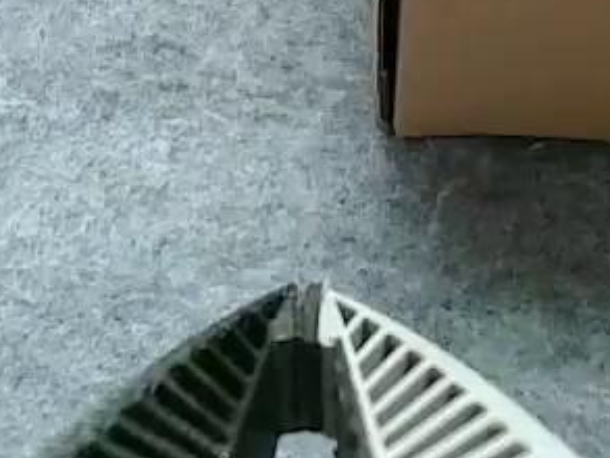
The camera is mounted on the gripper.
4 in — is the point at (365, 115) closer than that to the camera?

no

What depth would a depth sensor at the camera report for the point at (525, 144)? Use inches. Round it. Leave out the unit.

7

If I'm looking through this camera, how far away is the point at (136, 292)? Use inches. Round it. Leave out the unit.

7

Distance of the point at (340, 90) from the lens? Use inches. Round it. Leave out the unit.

7

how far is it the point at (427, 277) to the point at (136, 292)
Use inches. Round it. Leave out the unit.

2

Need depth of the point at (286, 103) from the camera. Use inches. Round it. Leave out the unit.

7

